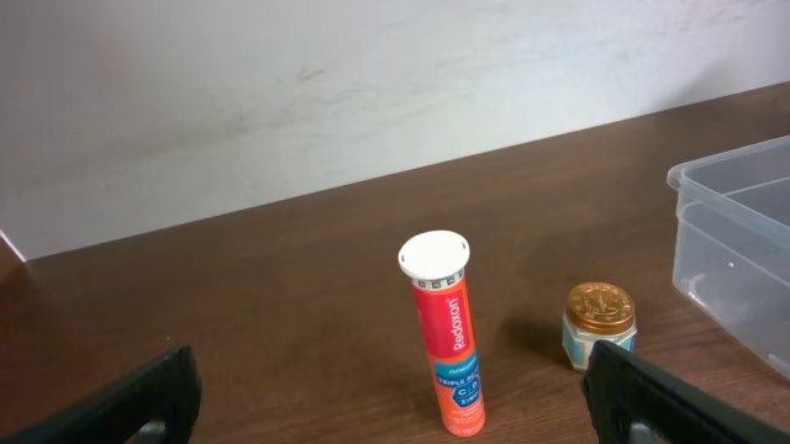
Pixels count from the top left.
1. Which horizontal direction in the frame should the gripper slide to get away from the container at (731, 273)?
left
2. If the container at (731, 273) were picked up and set down at the small gold-lidded jar, which way would it have moved across the image: left or right?
left
3. As pictured, are the gripper fingers to the left or the right of the white cap at (435, 253)?
left
4. In the direction the gripper is pointing, would moving 17 cm take the fingertips beyond the white cap at (435, 253)? Answer yes or no.
Yes
5. Picture the gripper moving 19 cm forward the way it points: would its fingertips end up past the container at (731, 273)? Answer yes or no.
Yes
